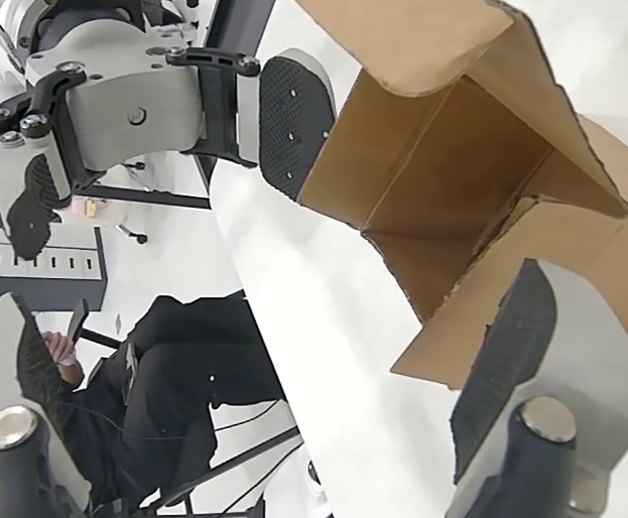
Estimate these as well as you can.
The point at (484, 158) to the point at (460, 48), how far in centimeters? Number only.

13.8

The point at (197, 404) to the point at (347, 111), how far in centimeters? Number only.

91.0

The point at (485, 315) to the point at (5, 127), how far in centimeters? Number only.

19.0

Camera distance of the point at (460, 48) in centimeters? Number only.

7.7

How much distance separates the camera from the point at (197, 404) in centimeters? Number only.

97.8

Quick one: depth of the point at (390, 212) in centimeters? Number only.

21.5

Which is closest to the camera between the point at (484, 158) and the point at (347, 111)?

point at (347, 111)

